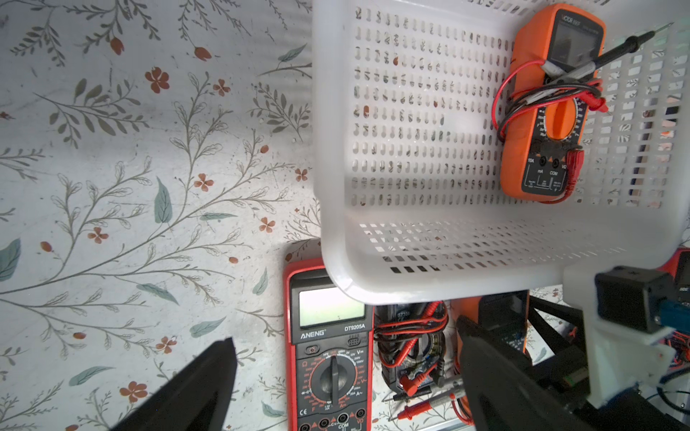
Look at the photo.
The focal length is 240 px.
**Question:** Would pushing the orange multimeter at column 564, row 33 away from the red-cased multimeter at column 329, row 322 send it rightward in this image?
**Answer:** Yes

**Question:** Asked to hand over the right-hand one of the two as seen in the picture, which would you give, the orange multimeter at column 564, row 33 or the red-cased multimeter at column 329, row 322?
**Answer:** The orange multimeter

